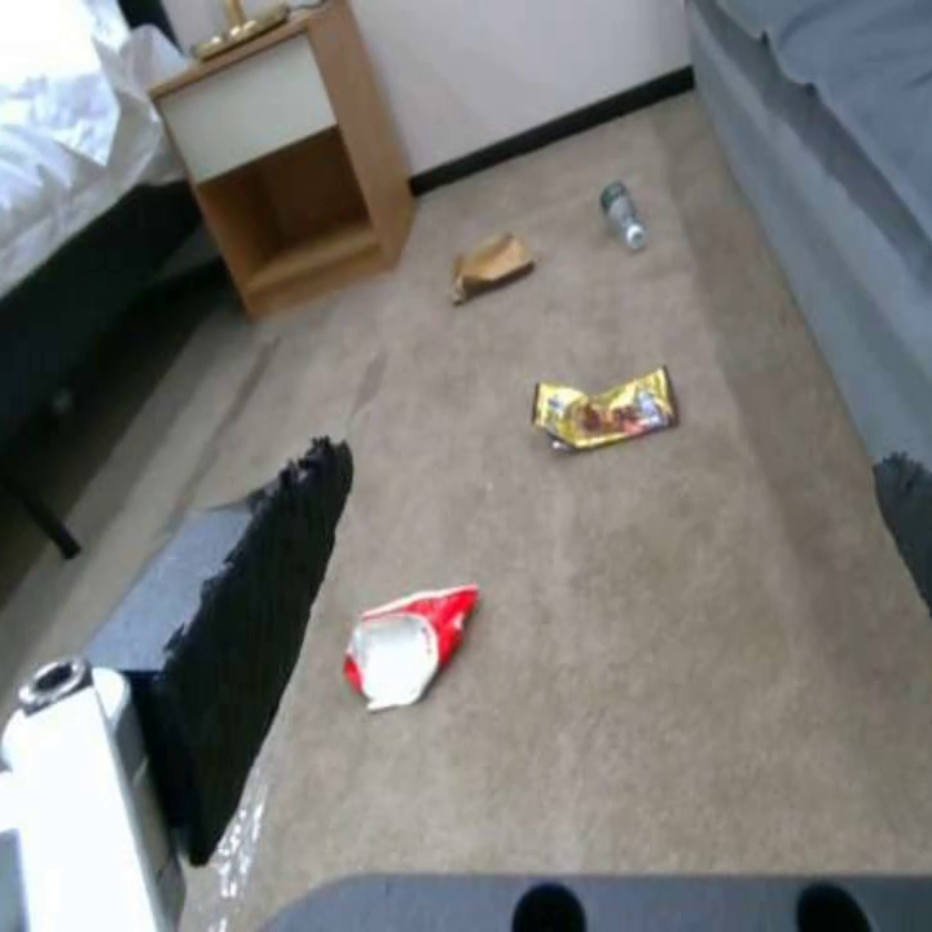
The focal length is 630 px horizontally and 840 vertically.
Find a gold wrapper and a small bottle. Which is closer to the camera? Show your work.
Gold wrapper: at (584, 422), depth ≈ 88.8 cm
Small bottle: at (615, 198), depth ≈ 125.0 cm
Depths: 88.8 < 125.0
Answer: gold wrapper
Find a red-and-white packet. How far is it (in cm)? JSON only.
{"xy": [403, 638], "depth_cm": 70.8}
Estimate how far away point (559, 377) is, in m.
1.015
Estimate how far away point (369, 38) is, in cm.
166.9
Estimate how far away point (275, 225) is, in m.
1.748
